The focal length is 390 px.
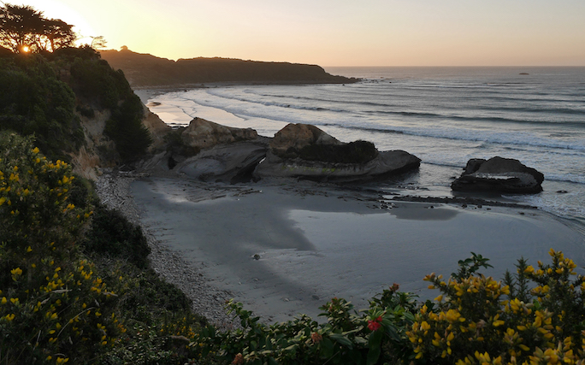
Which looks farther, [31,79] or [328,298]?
[31,79]

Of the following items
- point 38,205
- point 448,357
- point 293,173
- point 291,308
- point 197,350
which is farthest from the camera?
point 293,173

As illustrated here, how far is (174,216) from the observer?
15995mm

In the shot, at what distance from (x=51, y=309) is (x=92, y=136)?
21044mm

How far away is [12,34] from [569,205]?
122 ft

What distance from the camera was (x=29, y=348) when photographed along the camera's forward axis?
3.00 metres

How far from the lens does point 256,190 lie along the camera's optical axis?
20127 millimetres

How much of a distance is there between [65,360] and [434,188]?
20408 millimetres

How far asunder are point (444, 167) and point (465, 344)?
2513 cm

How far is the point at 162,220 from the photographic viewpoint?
50.8 ft

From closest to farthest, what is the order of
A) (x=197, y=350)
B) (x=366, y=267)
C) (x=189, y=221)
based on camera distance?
1. (x=197, y=350)
2. (x=366, y=267)
3. (x=189, y=221)

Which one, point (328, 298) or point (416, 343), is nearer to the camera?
point (416, 343)

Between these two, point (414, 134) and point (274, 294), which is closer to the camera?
point (274, 294)

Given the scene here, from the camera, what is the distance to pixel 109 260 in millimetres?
9579

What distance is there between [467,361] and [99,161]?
22804mm

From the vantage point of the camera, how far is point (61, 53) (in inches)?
945

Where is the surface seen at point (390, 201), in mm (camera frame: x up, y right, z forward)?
(-906, 4712, 18733)

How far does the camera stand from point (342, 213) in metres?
16.7

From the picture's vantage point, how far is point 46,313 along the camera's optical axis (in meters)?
3.07

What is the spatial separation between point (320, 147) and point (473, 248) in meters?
12.1

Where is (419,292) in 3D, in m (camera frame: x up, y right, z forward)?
(-2.90, 3.34, 10.19)

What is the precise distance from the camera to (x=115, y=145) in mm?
23131

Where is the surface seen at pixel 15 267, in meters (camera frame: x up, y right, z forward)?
(-0.76, -2.45, 3.57)
